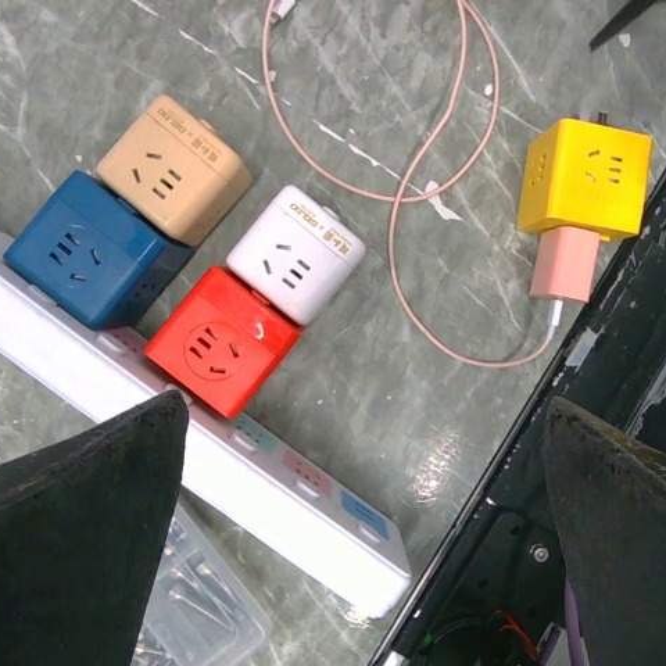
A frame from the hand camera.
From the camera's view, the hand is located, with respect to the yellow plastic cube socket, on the left.
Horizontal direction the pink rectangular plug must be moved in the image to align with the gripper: left.
